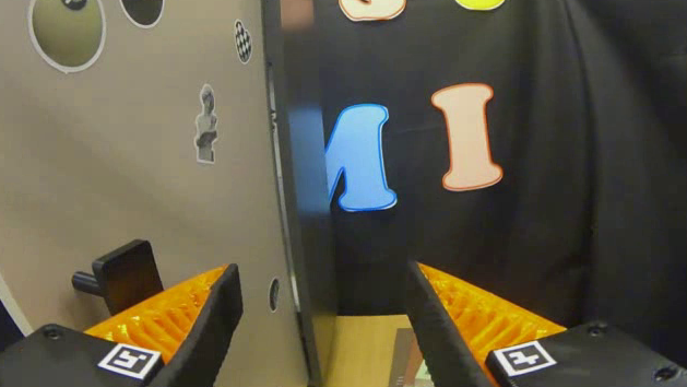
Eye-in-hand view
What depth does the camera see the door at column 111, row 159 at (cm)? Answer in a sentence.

The distance between the lens and the door at column 111, row 159 is 15 cm.

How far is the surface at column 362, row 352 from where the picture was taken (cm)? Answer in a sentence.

Measured from the camera, the surface at column 362, row 352 is 78 cm away.

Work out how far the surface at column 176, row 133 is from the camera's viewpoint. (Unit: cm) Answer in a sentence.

By my estimate, the surface at column 176, row 133 is 21 cm from the camera.

